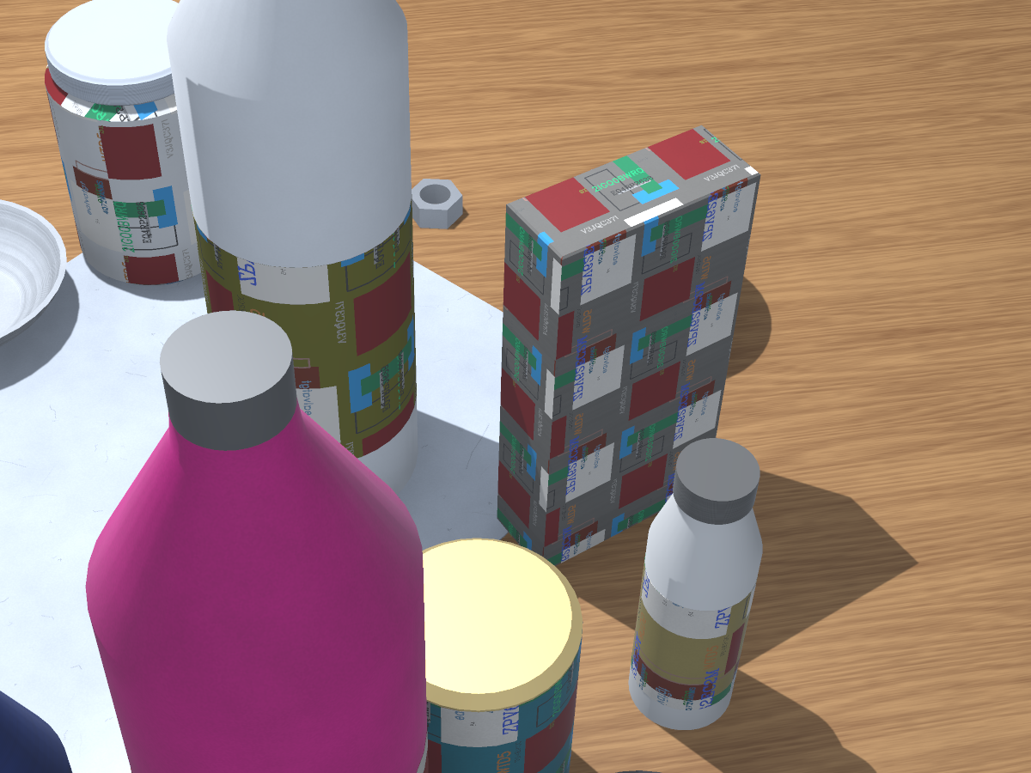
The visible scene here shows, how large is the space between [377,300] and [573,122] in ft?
1.09

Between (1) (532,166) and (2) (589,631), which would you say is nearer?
(2) (589,631)

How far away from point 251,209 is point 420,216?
0.27 metres

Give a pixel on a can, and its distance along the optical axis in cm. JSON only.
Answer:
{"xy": [499, 659], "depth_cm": 55.8}

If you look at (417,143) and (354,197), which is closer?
(354,197)

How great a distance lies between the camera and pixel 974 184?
0.92 metres

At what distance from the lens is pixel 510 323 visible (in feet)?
2.12

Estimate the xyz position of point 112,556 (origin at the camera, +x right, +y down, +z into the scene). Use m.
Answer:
(-0.101, 0.043, 0.410)

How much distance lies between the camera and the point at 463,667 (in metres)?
0.56

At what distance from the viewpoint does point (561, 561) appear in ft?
2.37

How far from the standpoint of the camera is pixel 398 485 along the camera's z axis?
747 mm

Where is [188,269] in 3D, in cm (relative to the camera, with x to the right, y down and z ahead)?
(-16.7, -6.0, 83.6)

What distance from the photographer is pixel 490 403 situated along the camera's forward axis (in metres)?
0.79

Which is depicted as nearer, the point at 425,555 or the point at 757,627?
the point at 425,555

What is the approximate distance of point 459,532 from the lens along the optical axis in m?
0.74

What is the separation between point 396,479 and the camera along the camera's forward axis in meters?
0.74

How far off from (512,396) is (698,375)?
0.08 meters

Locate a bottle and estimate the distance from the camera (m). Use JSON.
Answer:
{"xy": [258, 581], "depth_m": 0.390}

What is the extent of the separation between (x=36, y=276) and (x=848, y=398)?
0.41 meters
